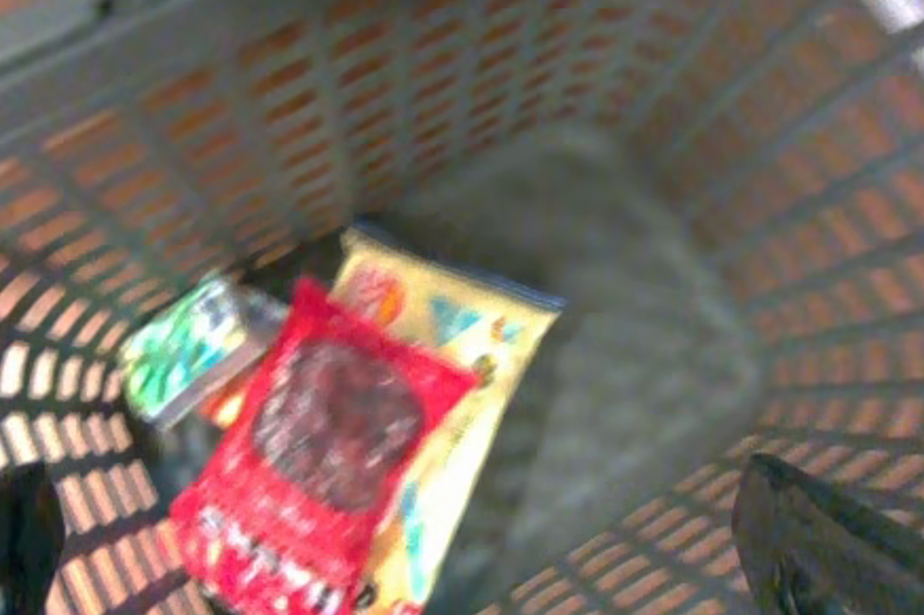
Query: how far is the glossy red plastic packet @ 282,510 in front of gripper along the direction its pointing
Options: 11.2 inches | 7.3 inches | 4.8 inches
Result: 7.3 inches
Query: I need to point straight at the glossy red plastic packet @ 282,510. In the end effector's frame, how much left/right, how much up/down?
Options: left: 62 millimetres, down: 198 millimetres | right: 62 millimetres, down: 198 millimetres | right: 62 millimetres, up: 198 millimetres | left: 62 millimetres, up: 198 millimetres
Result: left: 62 millimetres, down: 198 millimetres
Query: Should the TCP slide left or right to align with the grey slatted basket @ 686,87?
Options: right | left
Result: right
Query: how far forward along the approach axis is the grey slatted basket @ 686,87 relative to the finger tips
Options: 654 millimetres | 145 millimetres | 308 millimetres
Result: 308 millimetres
